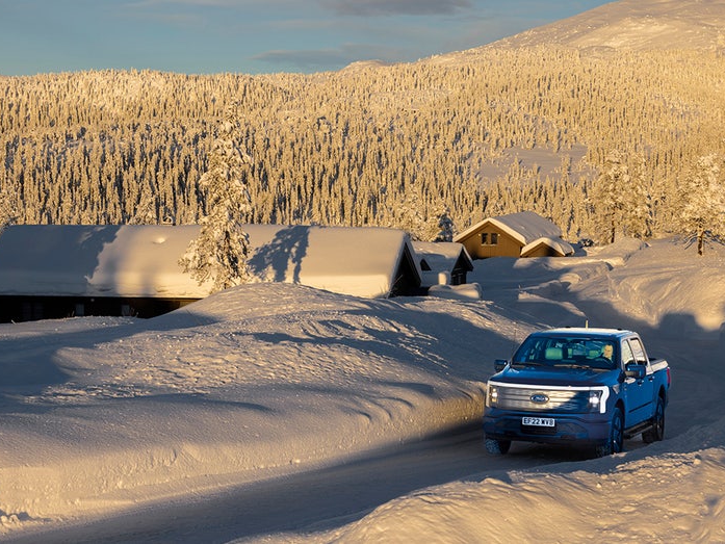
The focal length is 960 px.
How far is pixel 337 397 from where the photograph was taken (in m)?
16.8

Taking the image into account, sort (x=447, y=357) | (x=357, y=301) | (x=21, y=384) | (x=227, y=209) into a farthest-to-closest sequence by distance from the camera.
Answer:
1. (x=227, y=209)
2. (x=357, y=301)
3. (x=447, y=357)
4. (x=21, y=384)

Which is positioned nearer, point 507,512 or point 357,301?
point 507,512

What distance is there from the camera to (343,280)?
4557 cm

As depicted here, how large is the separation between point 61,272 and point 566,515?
40.4 m

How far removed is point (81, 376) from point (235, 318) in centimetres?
1169

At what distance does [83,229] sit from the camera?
50.9m

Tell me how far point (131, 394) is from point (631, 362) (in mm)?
8260

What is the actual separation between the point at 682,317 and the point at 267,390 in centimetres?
3086

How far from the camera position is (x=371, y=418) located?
16.0 metres

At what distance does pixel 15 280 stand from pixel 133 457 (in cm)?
3603

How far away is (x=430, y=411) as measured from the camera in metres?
17.6

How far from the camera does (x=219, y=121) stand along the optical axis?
3956 cm

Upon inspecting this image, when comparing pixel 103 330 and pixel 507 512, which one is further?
pixel 103 330

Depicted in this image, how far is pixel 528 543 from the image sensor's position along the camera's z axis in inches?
336

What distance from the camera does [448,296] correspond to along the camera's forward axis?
52.8 meters

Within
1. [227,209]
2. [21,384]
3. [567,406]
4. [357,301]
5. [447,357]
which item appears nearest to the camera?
[567,406]

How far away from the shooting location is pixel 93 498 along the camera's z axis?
1137 cm

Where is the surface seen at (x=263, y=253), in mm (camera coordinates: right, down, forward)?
(-5044, -954, 48858)

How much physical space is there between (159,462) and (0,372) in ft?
21.1

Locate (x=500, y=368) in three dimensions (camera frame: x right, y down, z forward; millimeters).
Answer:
(2145, 1503, 15029)

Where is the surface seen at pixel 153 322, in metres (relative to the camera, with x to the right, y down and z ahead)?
(-6.57, 1.60, 29.93)

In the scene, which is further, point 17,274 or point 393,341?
point 17,274
